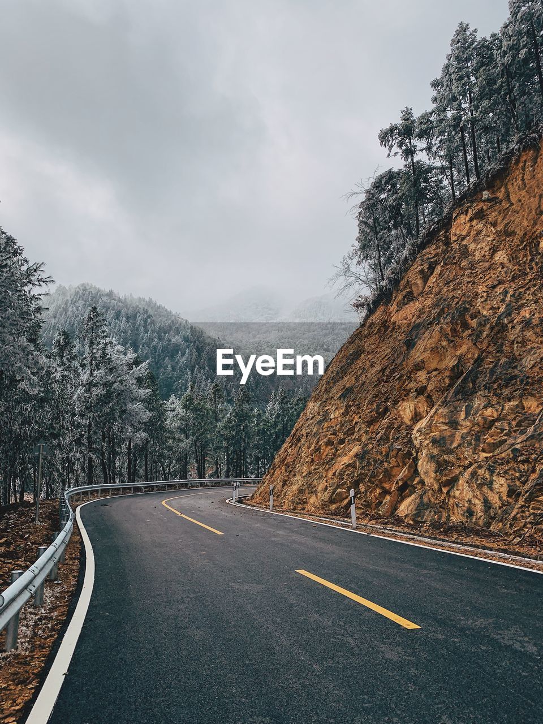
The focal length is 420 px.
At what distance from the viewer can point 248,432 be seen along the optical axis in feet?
225

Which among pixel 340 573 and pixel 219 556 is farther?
pixel 219 556

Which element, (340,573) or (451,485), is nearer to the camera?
(340,573)

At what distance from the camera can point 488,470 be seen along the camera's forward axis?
10.7 m

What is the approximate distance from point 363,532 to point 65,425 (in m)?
28.4

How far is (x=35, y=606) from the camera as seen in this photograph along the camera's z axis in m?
5.67

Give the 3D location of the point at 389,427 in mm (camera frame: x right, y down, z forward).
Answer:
(4344, 2416, 15344)

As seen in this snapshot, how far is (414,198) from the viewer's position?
22.8 meters

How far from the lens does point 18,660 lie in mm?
4113

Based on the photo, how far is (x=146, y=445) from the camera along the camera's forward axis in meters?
48.8

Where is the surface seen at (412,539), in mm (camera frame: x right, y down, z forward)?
(3338, 4224, 9938)

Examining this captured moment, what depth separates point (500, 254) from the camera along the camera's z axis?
625 inches

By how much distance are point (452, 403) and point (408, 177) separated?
15.2 metres

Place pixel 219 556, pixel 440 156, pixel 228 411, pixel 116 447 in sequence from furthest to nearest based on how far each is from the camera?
pixel 228 411 → pixel 116 447 → pixel 440 156 → pixel 219 556

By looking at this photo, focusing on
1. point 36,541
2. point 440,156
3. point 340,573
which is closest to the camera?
point 340,573

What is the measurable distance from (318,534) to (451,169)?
22.4 m

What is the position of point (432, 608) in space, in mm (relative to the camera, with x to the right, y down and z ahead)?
(1943, 2964, 5035)

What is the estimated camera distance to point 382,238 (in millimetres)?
27297

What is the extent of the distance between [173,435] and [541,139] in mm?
51687

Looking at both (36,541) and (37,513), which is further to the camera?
(37,513)

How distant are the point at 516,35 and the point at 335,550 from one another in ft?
81.7

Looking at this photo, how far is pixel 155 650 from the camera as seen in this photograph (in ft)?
13.6

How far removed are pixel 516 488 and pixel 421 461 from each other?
303 cm
